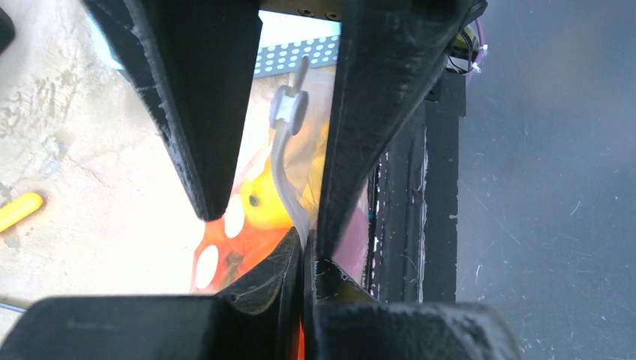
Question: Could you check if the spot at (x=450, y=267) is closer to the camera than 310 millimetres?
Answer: nope

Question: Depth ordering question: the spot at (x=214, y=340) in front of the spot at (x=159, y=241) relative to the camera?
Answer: yep

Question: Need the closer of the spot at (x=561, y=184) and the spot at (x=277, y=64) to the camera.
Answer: the spot at (x=277, y=64)

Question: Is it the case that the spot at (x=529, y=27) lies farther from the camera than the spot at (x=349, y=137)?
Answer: yep

